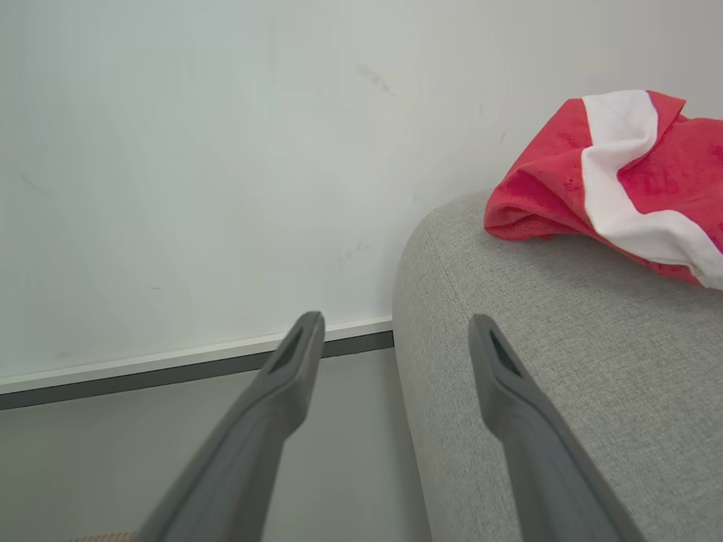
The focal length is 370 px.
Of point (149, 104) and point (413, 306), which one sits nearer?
point (413, 306)

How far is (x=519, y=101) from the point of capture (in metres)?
0.462

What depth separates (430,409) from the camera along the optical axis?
25.0cm

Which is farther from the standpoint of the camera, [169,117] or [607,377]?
[169,117]

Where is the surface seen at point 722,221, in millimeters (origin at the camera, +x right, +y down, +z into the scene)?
(171, -25, 156)

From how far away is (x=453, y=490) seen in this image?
0.663 ft

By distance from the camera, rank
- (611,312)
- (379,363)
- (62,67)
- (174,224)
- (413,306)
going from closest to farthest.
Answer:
1. (611,312)
2. (413,306)
3. (62,67)
4. (174,224)
5. (379,363)

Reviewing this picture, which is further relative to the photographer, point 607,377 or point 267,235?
point 267,235

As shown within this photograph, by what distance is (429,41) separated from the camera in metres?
0.425

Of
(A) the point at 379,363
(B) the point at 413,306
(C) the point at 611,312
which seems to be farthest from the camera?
(A) the point at 379,363

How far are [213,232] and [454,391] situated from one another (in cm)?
42.2

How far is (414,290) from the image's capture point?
0.325m

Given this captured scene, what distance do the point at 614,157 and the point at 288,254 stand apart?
1.441 feet

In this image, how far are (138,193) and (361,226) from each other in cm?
28.4

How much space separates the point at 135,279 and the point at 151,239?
76 mm

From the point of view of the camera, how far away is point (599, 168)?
20.3 cm

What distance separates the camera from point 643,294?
0.640 ft

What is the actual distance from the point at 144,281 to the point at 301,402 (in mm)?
566

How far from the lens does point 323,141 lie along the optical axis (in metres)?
0.477

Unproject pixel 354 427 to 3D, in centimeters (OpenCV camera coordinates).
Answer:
(-1.3, 23.8, 54.7)

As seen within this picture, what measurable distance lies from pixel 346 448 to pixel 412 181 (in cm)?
39.0

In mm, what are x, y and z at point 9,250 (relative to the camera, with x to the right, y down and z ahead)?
(-469, -27, 523)

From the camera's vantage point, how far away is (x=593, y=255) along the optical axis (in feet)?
0.761
